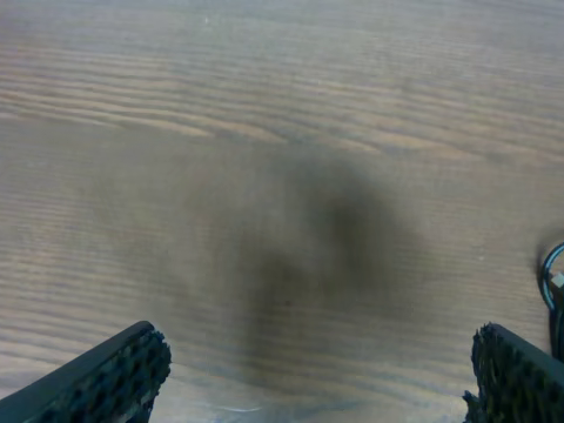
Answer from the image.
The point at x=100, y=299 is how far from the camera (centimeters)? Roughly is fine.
26

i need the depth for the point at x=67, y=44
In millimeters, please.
367

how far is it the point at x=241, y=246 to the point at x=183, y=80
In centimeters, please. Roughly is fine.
17

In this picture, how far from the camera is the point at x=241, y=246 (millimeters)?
271

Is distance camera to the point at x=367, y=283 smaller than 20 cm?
no

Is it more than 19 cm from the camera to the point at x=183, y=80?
yes

